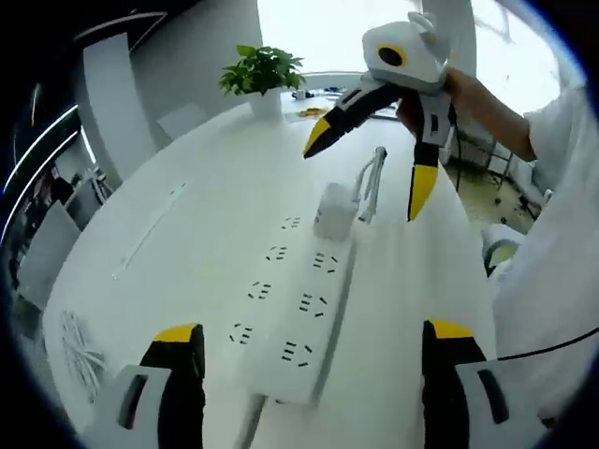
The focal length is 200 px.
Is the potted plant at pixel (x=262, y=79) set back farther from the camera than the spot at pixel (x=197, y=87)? No
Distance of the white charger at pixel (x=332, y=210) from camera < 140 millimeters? No
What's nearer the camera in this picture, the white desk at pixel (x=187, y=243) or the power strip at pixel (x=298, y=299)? The power strip
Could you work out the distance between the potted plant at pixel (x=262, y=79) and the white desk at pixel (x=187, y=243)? 65.9 centimeters
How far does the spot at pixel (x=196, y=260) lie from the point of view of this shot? 24.0 centimeters
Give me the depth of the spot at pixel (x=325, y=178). 33.5 centimeters
